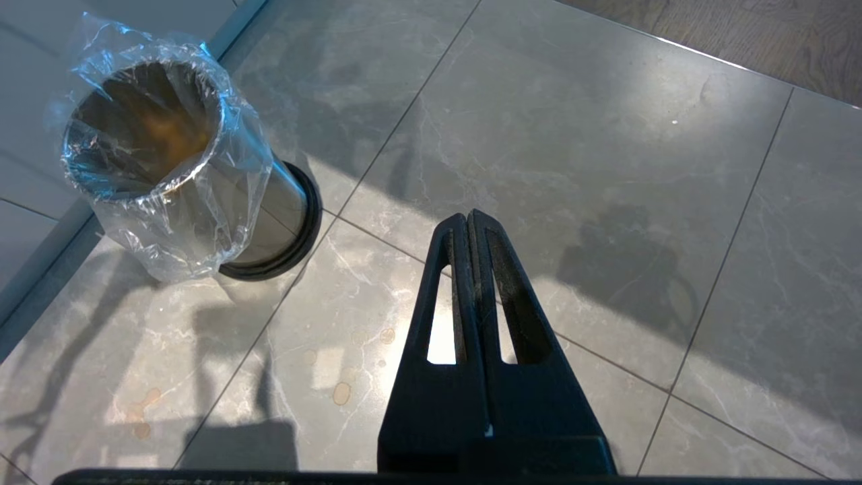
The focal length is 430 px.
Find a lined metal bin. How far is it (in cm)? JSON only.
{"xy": [181, 168], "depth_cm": 49.3}
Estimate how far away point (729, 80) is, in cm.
77.4
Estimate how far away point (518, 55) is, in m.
0.829
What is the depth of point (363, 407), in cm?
66.4
